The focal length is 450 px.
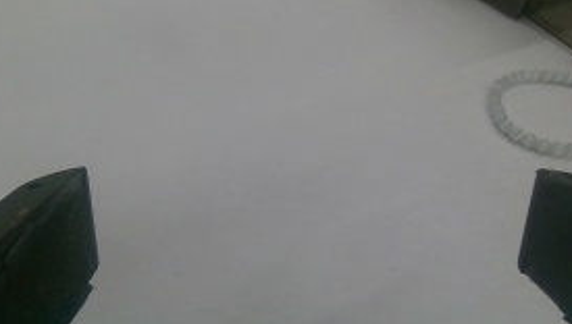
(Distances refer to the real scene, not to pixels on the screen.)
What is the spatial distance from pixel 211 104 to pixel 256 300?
0.331 ft

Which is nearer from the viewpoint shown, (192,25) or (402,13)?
(192,25)

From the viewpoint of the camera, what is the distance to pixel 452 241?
165 millimetres

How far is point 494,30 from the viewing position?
0.275 meters

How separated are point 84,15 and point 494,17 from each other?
246 mm

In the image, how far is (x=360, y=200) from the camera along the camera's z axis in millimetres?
176

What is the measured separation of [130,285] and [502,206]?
0.463 feet

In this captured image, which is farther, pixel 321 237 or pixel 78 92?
pixel 78 92

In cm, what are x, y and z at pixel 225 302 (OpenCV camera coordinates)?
(-1.9, 4.5, 14.2)

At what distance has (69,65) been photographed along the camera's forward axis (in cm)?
22.6

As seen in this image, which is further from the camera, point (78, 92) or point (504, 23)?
point (504, 23)

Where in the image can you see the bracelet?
[498,117]

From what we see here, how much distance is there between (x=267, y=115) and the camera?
20.8 centimetres

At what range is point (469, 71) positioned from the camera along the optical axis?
9.58 inches

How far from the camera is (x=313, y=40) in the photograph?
255 mm

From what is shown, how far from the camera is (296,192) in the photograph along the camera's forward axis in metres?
0.177

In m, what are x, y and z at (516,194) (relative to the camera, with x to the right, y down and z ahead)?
(0.092, 0.013, 0.184)

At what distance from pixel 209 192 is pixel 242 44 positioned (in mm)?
106
